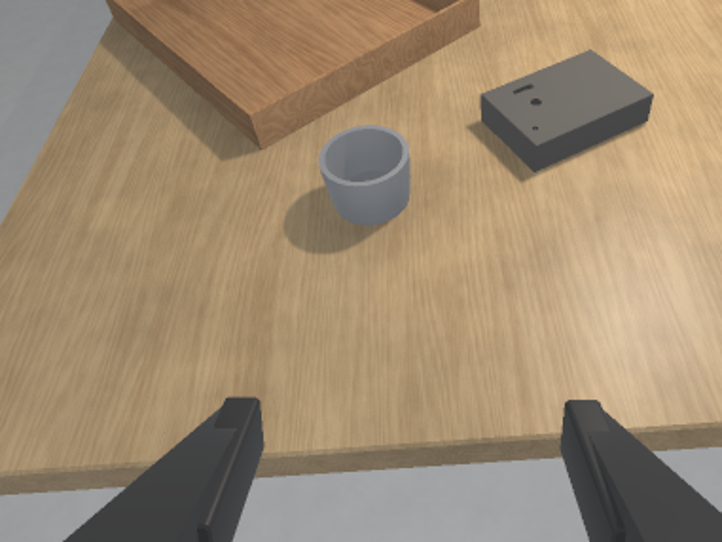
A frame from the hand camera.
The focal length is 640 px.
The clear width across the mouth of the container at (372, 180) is 5.4 centimeters.
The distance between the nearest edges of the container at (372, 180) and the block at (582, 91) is 8.2 centimeters.
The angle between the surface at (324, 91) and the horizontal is 90°.
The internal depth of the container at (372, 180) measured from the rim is 3.8 centimeters.
